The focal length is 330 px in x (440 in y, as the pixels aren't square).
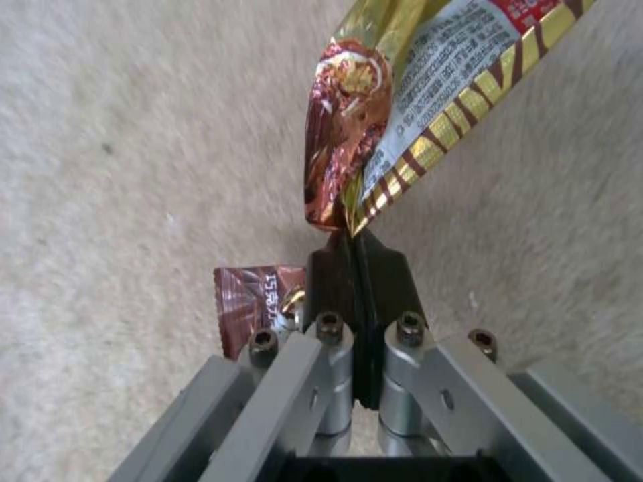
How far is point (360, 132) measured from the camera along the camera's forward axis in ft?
0.394

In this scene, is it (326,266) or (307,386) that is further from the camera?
(326,266)

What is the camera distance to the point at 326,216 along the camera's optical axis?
13.0 cm

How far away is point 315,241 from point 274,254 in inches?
0.96

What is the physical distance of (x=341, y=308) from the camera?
0.104 metres

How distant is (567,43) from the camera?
0.518ft

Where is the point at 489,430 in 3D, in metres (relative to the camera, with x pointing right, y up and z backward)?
(0.034, -0.029, -0.066)

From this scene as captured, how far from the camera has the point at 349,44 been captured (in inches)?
4.76

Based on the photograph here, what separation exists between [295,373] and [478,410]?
1.57 inches

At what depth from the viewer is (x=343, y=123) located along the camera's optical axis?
12.2 cm

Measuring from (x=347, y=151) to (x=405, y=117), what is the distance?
0.90 inches

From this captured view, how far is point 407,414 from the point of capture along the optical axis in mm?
95

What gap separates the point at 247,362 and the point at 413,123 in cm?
7.9

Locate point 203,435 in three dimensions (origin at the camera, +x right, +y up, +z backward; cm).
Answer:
(-2.5, -3.1, -6.9)

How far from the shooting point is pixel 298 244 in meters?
0.184

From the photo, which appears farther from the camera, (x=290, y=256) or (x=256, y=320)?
(x=290, y=256)

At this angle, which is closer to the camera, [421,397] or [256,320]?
[421,397]
